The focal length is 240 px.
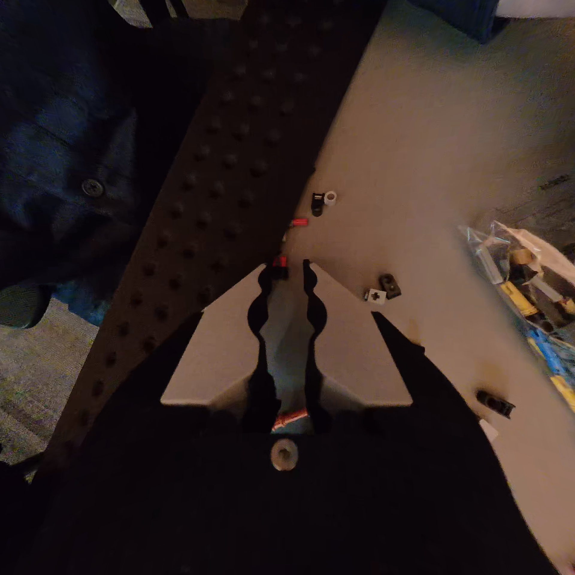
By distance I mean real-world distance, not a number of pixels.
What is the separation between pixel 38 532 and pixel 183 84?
17.22 inches

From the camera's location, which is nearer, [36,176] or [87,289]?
[36,176]

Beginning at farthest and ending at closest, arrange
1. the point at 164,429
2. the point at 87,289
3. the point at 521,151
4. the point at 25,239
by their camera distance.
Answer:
1. the point at 87,289
2. the point at 25,239
3. the point at 521,151
4. the point at 164,429

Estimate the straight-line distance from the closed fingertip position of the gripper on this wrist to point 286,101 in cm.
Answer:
10.8

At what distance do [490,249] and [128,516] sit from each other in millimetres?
184

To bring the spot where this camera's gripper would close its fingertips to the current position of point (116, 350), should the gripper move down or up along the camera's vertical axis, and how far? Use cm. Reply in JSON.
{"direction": "down", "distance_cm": 5.7}

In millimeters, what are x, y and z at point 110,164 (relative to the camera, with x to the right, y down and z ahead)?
(-143, -99, 194)

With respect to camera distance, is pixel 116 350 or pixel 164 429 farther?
pixel 116 350

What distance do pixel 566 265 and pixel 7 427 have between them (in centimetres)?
175.3

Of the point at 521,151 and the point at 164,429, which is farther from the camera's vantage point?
the point at 521,151

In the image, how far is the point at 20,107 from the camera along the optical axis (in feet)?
0.497

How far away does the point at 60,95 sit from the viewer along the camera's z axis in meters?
0.161

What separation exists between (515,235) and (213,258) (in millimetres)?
174

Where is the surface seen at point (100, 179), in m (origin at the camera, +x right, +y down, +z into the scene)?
(-0.150, -0.086, 0.193)

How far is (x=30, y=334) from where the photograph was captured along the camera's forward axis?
42.91 inches

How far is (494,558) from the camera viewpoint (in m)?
0.038

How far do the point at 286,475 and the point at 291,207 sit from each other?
5.71 inches

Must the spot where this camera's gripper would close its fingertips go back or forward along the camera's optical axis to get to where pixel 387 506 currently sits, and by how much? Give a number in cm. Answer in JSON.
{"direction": "back", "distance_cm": 11.0}

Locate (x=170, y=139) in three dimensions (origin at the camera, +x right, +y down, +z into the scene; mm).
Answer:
(-111, -141, 230)

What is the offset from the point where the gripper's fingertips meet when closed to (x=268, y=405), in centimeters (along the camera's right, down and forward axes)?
(-1.3, 9.1, 0.4)

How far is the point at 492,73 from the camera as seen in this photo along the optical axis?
15.9 cm

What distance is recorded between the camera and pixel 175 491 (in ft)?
0.145

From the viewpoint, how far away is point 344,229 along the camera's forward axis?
0.539 ft

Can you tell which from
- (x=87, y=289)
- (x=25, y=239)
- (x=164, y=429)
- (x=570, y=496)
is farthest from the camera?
(x=87, y=289)

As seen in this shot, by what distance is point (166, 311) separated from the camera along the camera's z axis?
0.510 feet

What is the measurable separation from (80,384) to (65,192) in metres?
0.142

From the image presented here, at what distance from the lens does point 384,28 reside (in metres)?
0.179
